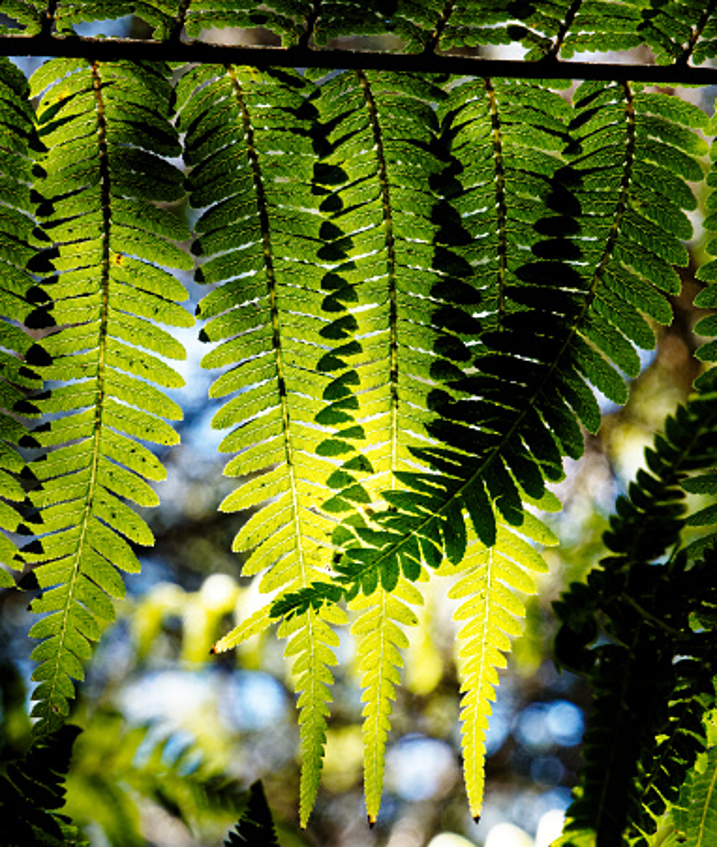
Measure longest side of the fern leaflet located at (102,348). Answer in a sentence.
Answer: The true length of the fern leaflet located at (102,348), not its pixel size, is 12 cm.
Quick check: width of the fern leaflet located at (102,348)? Answer in a sentence.
Answer: From the image, the width of the fern leaflet located at (102,348) is estimated at 3 cm.
What depth would a depth sensor at the camera report for the fern leaflet located at (102,348)? Answer in a sentence.
Answer: Relative to the camera, the fern leaflet located at (102,348) sits at a depth of 17 cm.
